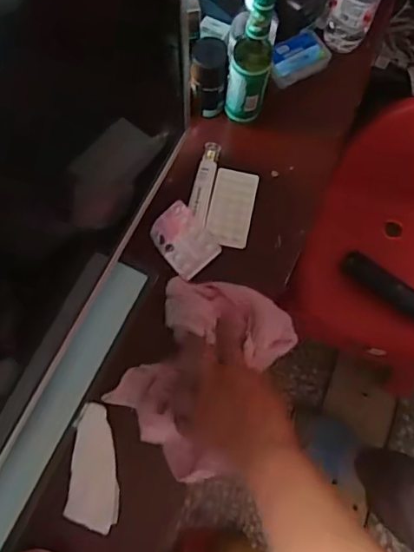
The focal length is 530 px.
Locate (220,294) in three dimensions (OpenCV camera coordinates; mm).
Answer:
(15, 16, 617)

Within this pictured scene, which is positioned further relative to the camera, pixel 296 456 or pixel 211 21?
pixel 211 21

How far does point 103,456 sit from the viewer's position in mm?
600

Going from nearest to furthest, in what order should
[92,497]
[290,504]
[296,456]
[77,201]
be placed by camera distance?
[290,504] < [296,456] < [92,497] < [77,201]

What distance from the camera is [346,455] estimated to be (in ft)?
3.91

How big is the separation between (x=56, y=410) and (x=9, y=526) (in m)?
0.12

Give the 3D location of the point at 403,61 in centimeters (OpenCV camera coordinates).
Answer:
(42.3, -46.4, 106.8)

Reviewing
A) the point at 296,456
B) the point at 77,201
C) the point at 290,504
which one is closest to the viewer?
the point at 290,504

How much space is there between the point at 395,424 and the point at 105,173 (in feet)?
2.94

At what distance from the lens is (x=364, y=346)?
99.1 centimetres

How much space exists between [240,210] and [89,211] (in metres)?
0.19

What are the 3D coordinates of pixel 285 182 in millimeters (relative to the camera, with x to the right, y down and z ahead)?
(104, -128, 689)

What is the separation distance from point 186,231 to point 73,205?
14.4 centimetres

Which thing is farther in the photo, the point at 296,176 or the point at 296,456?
the point at 296,176

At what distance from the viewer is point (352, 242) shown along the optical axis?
1040 millimetres

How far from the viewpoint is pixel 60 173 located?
26.28 inches

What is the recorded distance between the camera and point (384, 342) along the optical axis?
0.97m

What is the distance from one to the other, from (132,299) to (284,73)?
36.6 centimetres

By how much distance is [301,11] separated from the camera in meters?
0.67

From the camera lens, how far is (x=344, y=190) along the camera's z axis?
100.1 cm

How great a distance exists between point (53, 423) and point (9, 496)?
0.260 ft

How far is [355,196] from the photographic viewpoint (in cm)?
100.7
